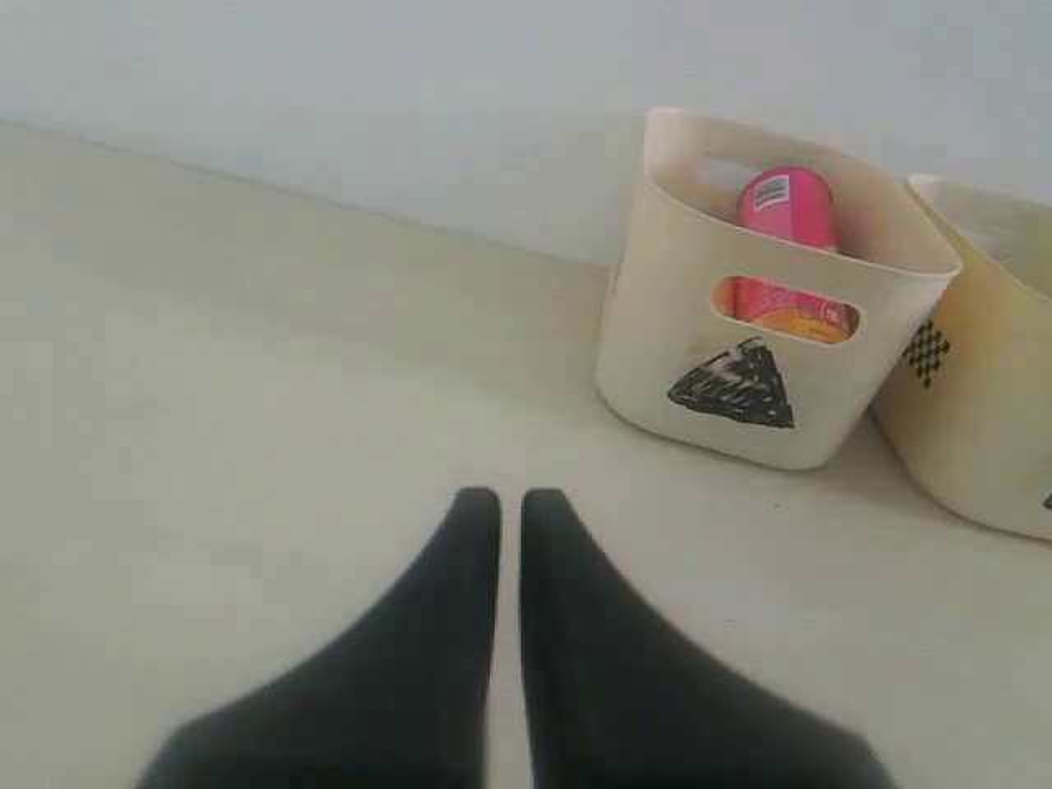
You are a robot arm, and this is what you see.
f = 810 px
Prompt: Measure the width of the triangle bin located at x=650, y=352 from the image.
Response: 16.4 cm.

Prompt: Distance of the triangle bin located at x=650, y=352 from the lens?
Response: 46.2 cm.

